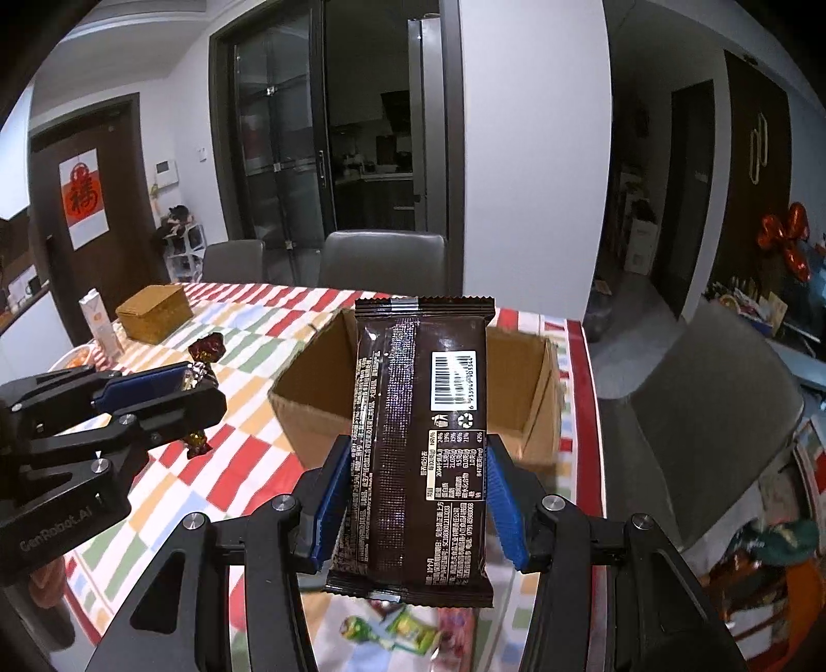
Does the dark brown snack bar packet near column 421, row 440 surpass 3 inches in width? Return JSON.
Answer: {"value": false}
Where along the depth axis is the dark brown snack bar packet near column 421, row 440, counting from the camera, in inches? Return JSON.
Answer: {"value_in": 4.2}
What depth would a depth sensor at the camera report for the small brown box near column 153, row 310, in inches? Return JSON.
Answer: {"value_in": 22.2}
